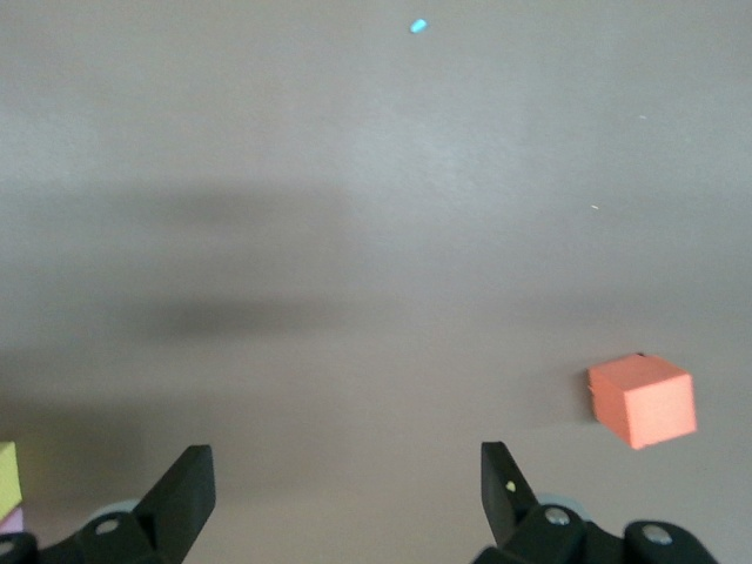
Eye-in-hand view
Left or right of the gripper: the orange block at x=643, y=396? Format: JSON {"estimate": "right"}
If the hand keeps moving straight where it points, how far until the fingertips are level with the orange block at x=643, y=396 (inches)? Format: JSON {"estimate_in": 8.8}
